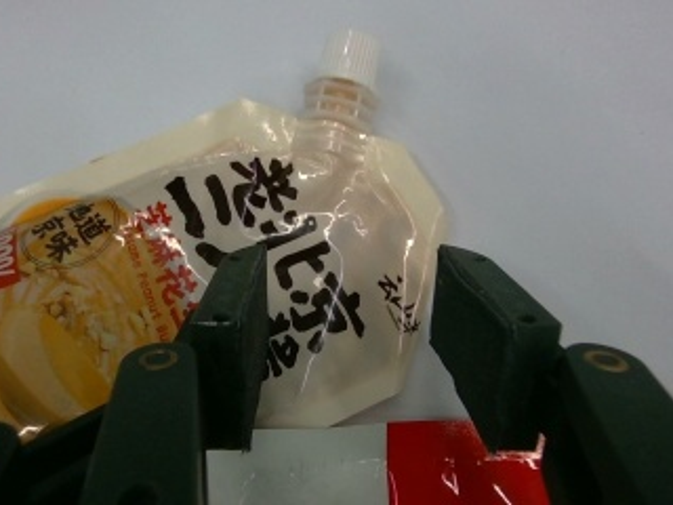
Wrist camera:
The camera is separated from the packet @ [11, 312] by 105 millimetres.
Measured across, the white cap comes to 15 millimetres.
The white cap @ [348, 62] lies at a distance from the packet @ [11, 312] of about 106 millimetres.
